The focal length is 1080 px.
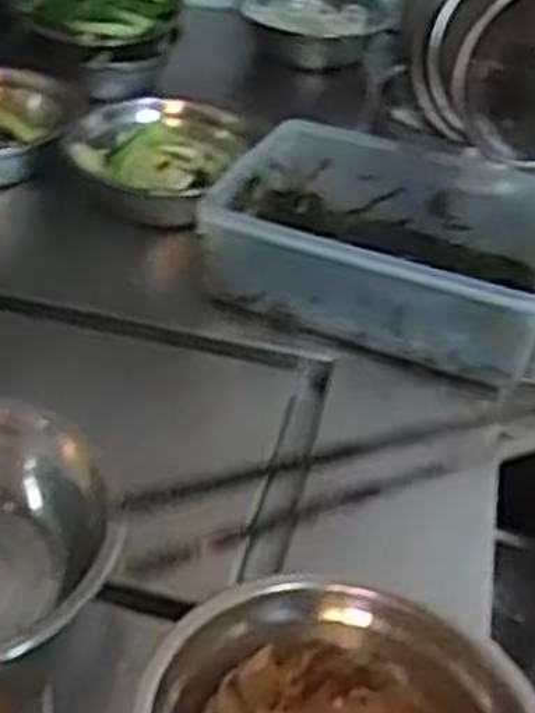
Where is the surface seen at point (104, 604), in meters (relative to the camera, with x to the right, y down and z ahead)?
(-0.096, 0.145, 0.636)

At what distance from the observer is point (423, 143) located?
92.8 cm

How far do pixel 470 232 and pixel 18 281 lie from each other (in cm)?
40.7

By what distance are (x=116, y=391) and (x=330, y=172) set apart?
0.302 m

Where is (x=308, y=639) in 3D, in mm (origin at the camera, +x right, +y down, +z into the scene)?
(21, 152, 598)

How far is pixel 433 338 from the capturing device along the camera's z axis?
2.654ft

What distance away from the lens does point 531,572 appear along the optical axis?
127.0cm

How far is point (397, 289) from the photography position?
795mm

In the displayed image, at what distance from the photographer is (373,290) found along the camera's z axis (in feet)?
2.637

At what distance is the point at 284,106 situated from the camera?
1256 mm

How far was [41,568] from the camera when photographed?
25.91 inches

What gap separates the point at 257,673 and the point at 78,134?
22.29 inches

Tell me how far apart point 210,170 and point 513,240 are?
0.280 meters

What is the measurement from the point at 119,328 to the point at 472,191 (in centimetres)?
33.3

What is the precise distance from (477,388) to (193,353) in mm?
213

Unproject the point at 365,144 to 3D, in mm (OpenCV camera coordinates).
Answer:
(85, -186, 943)

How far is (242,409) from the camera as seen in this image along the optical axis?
0.832 metres

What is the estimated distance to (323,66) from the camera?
1.245 meters
